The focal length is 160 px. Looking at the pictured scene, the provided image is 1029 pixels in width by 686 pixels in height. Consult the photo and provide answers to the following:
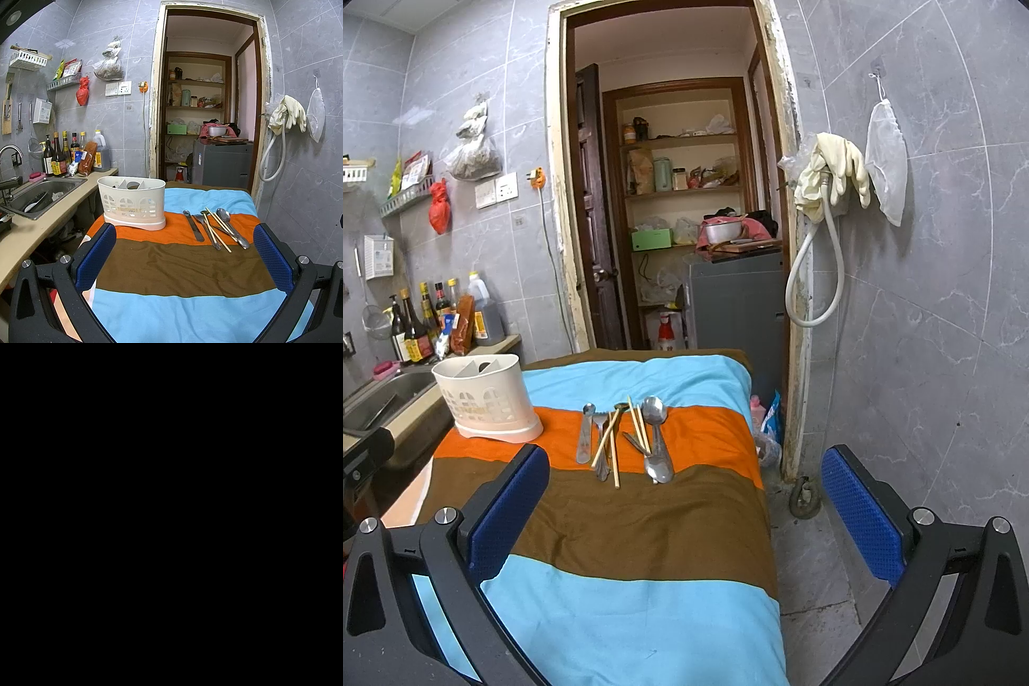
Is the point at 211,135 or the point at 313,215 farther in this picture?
the point at 211,135

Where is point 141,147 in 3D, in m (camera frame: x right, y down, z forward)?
(-0.186, -0.149, 0.971)

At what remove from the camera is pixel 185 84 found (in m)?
2.064

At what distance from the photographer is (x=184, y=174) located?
2.032m

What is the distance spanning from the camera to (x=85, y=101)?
857 mm

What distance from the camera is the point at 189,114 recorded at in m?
2.170

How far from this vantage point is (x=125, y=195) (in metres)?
0.388

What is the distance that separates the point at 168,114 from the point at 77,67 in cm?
150.8

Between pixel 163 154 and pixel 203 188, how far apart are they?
1513 millimetres

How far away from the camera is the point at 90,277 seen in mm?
66

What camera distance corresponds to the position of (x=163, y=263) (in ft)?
0.986

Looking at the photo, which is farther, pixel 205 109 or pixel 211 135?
pixel 205 109

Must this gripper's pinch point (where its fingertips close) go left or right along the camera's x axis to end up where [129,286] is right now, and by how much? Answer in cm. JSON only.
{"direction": "left", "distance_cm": 9.1}

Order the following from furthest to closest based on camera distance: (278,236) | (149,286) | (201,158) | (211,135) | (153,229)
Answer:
1. (211,135)
2. (201,158)
3. (278,236)
4. (153,229)
5. (149,286)

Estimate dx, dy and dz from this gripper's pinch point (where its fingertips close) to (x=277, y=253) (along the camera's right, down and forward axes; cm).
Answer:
(4.7, 0.4, -6.4)

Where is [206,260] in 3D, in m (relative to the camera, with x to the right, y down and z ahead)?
(0.075, 0.192, 0.308)

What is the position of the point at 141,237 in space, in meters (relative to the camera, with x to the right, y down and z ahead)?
(-0.080, 0.170, 0.387)

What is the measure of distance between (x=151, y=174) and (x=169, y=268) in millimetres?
770

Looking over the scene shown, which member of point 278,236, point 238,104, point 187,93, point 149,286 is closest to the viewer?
point 149,286

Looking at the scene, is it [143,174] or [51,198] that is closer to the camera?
[51,198]

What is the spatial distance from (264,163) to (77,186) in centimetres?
110.9

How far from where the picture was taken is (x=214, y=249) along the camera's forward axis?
13.50 inches

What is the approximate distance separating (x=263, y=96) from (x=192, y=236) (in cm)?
97.9

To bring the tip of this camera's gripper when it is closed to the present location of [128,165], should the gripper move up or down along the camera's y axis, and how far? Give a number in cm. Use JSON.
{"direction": "up", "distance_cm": 8.0}

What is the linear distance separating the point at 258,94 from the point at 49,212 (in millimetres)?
1338

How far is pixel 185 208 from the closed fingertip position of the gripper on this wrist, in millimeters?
424

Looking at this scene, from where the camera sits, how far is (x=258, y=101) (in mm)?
928
